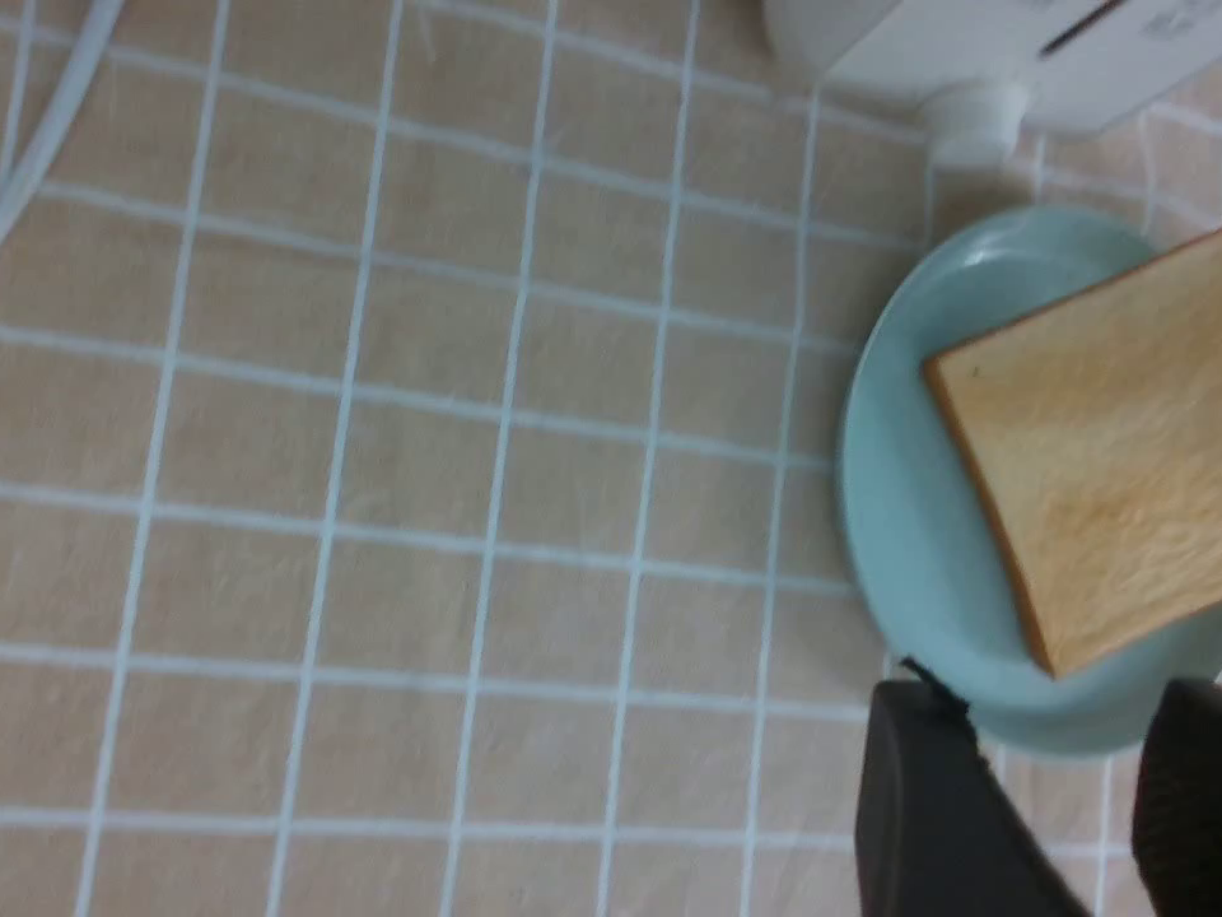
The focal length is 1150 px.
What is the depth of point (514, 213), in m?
0.363
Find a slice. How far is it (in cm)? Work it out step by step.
Location: (1127, 405)
Edges: (1080, 293), (1216, 600)
Span in the image = √((1216 - 1080)² + (600 - 293)²) = 336 px
True span ≈ 11.7 cm
Distance from the camera = focal length · true span / span in the image = 1150 · 11.7 / 336 = 40.0 cm
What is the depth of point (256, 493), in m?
0.329
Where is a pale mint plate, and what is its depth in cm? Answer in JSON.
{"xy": [1036, 252], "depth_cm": 42.2}
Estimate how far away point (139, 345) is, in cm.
32.1
